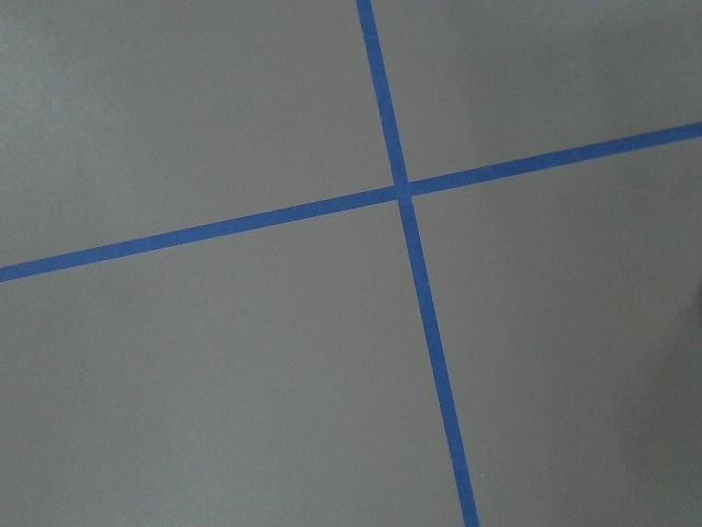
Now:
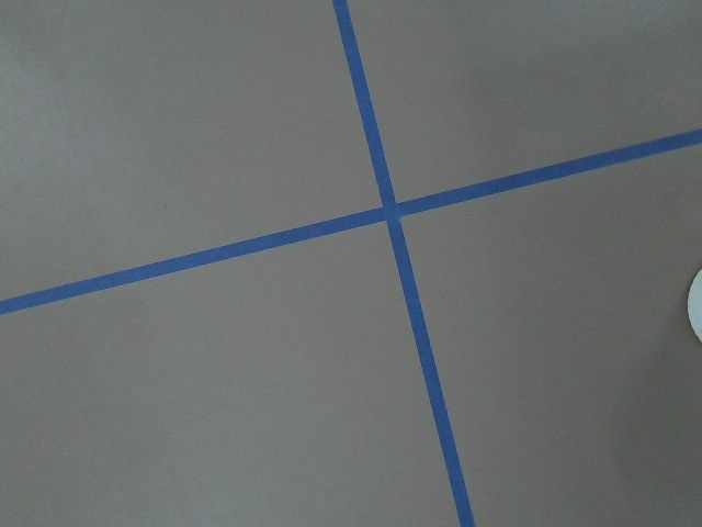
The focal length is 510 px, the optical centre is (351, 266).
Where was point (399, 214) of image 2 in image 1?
[411, 194]
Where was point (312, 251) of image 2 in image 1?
[319, 229]
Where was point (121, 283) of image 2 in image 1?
[117, 256]
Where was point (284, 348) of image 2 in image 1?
[287, 329]
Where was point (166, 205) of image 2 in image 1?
[167, 176]
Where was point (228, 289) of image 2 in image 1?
[230, 265]
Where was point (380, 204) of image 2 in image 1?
[391, 183]
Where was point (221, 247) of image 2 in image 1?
[224, 221]
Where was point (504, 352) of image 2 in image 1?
[513, 340]
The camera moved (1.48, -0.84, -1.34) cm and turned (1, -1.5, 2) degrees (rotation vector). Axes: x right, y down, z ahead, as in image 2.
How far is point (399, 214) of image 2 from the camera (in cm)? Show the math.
Match in image 1: (411, 194)
Lens distortion: small
Corrected for the turn = (411, 194) rotated by (-1, 1.5, -2) degrees = (422, 201)
Disparity in x = 422 - 399 = 23 px
Pixels from centre = 422 - 351 = 71 px
Depth = (focal length * move right - pixels from centre * move ahead) / disparity = (510 * 1.48 - 71 * (-1.34)) / 23 = (754.8 - (-95.14)) / 23 = 849.94 / 23 = 37.0 cm
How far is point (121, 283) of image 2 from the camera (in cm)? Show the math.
Match in image 1: (117, 256)
Lens distortion: small
Corrected for the turn = (117, 256) rotated by (-1, 1.5, -2) degrees = (133, 273)
Disparity in x = 133 - 121 = 12 px
Pixels from centre = 133 - 351 = -218 px
Depth = (focal length * move right - pixels from centre * move ahead) / disparity = (510 * 1.48 - (-218) * (-1.34)) / 12 = (754.8 - 292.12) / 12 = 462.68 / 12 = 38.6 cm
